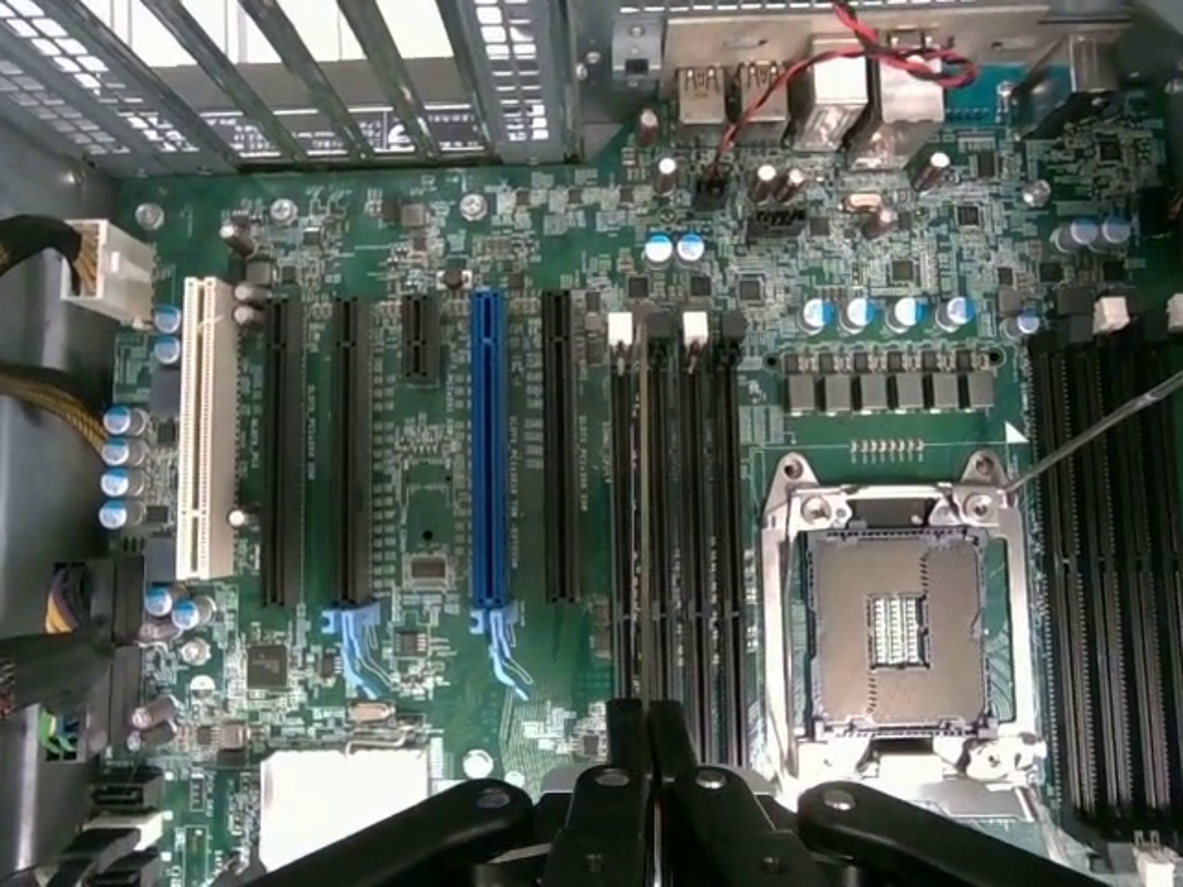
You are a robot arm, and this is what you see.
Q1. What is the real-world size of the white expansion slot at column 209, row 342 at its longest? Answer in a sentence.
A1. End to end, the white expansion slot at column 209, row 342 spans about 85 mm.

